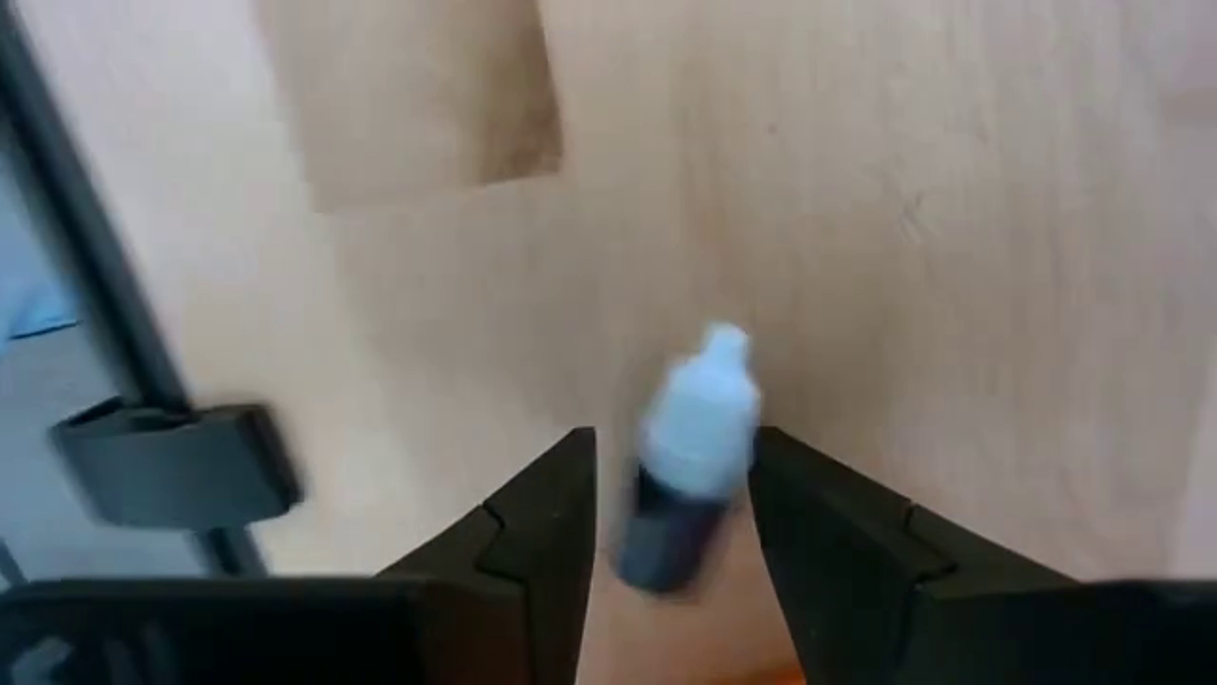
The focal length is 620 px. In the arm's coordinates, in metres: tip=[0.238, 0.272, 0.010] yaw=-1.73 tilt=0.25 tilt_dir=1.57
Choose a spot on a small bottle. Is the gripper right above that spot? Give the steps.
Small bottle: pixel (687, 457)
Going straight down, the gripper lands at: (669, 450)
Offset right in the picture: about 0.004 m
Offset up in the picture: about 0.001 m
Picture right, in the arm's axes = (cos(yaw), sin(yaw)) = (cos(-1.73), sin(-1.73)) = (-0.159, -0.987)
Picture up, in the arm's axes = (-sin(yaw), cos(yaw)) = (0.987, -0.159)
Move = offset right * picture right + offset up * picture up = 0.004 * (-0.159, -0.987) + 0.001 * (0.987, -0.159) = (0.000, -0.004) m
Goal = tip + move = (0.238, 0.272) + (0.000, -0.004) = (0.238, 0.268) m
Distance to move = sqrt(0.000^2 + (-0.004)^2) = 0.004 m
Lined up (within 0.02 m)? 0.004 < 0.02, so yes
